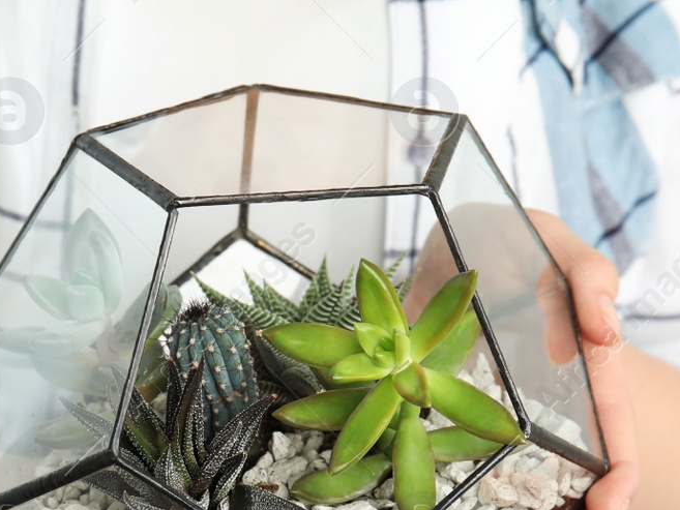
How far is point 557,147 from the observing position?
634mm

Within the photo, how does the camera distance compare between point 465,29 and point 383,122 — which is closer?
point 383,122

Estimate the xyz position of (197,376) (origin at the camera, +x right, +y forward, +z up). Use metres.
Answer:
(-0.04, 0.37, -0.04)

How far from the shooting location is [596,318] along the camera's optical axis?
44 cm

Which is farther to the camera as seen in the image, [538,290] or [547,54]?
[547,54]

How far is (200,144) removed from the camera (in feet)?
1.49

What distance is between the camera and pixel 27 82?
1.92ft

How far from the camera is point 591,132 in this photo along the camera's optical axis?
0.66m

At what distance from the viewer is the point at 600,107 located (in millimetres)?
663

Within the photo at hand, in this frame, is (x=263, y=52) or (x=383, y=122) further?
(x=263, y=52)

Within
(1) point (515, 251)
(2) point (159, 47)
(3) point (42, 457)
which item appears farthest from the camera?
(2) point (159, 47)

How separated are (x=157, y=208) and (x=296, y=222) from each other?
0.11m

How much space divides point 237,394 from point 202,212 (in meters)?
0.10

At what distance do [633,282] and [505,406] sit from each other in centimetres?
31

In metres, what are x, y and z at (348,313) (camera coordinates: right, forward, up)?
(0.00, 0.42, -0.02)

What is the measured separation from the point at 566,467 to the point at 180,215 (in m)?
0.16

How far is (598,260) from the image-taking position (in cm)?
45

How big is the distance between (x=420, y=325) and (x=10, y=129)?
11.0 inches

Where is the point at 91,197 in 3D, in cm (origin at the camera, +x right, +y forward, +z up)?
(-8, 42, 2)

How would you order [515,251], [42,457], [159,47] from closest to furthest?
[42,457]
[515,251]
[159,47]

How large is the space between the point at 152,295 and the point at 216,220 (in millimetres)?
107

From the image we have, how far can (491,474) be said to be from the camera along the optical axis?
39 cm

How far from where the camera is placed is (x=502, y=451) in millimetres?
377
